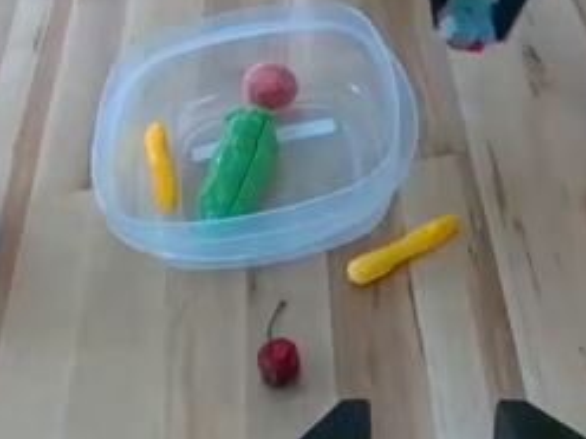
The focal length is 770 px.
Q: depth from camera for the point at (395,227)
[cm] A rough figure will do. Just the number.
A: 42
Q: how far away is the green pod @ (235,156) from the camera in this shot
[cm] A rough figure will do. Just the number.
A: 45
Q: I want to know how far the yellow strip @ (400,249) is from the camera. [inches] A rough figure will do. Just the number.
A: 16
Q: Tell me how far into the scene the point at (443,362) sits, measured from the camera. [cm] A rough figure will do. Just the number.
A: 36
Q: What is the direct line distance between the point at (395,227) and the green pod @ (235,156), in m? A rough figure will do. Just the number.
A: 0.10
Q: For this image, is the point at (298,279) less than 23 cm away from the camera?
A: Nope.
